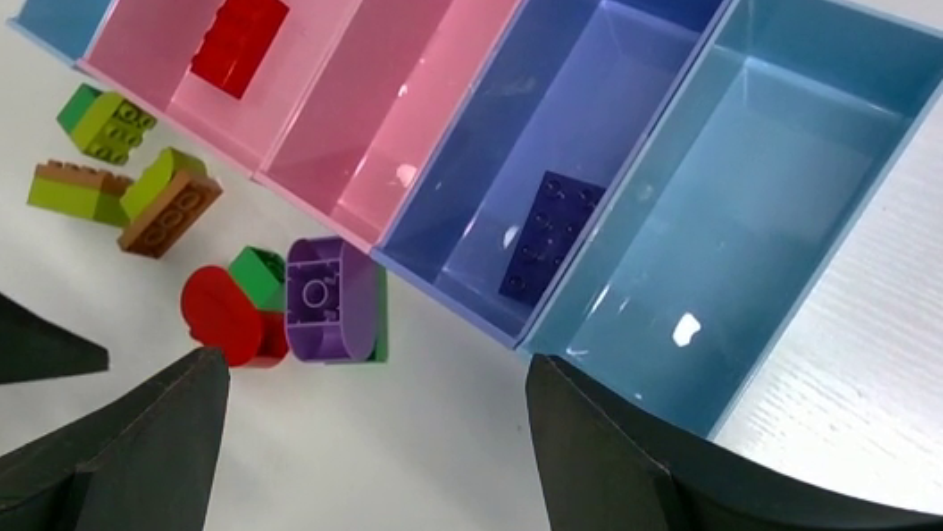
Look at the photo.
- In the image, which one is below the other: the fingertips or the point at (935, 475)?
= the point at (935, 475)
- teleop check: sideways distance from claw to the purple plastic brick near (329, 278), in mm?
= left 23
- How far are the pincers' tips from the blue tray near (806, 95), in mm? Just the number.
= 258
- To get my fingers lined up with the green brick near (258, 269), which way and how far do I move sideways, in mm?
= left 63
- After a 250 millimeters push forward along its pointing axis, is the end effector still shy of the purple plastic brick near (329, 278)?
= no
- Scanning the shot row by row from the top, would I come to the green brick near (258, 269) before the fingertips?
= yes
